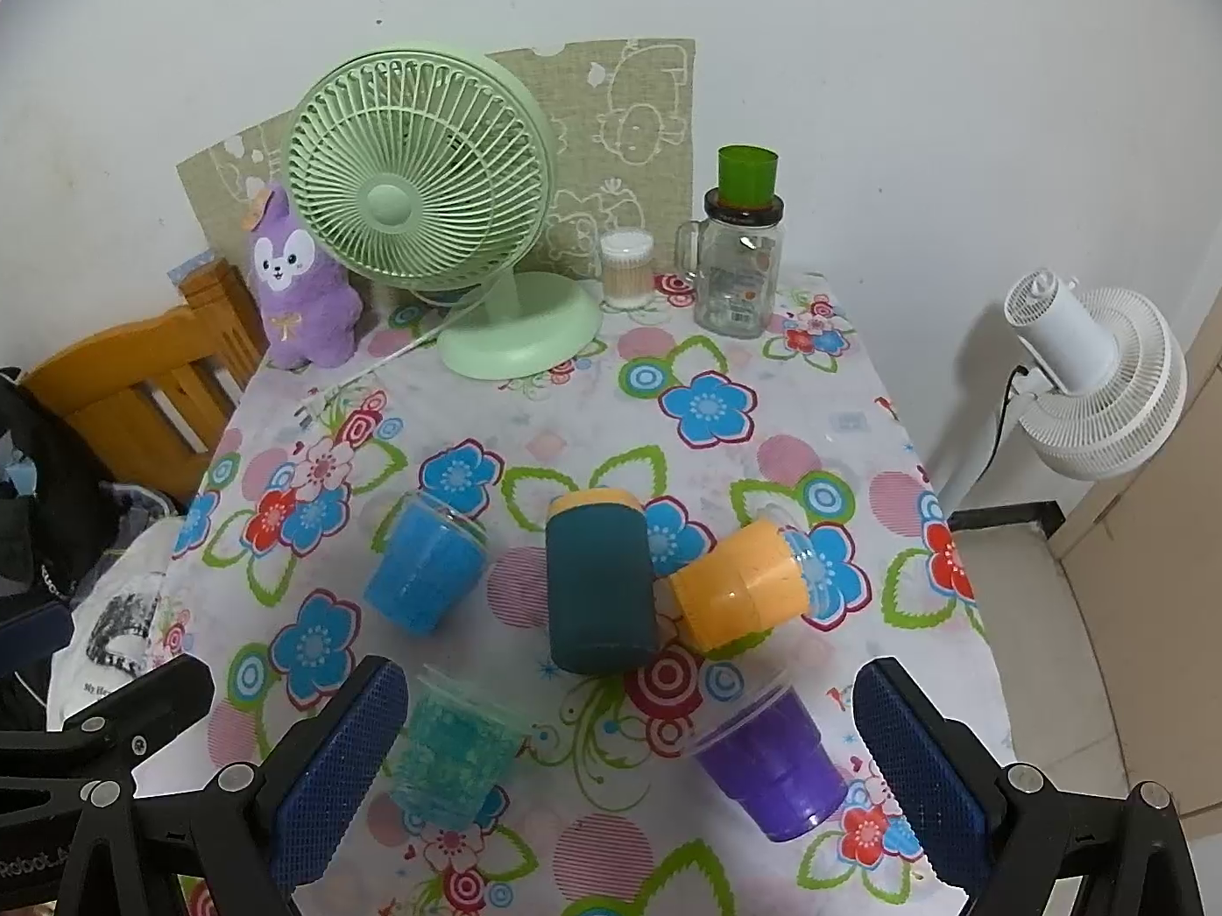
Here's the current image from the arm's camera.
(1) After a 90-degree clockwise rotation of the image, is the blue cup at x=426, y=564 positioned above or below the purple cup at x=774, y=764?
Solution: Above
(2) Answer false or true: the teal cup at x=452, y=750 is to the left of the purple cup at x=774, y=764.
Solution: True
(3) If the arm on the image's left takes whichever of the two is further left, which does it take, the orange cup at x=744, y=584 or the blue cup at x=426, y=564?
Solution: The blue cup
(4) If the photo is cropped starting at the lower edge, would the orange cup at x=744, y=584 be removed before the teal cup at x=452, y=750?
Solution: No
(5) If you sort the teal cup at x=452, y=750 and the orange cup at x=744, y=584 by x ascending, which is at index 0, the orange cup at x=744, y=584 or the teal cup at x=452, y=750?
Solution: The teal cup
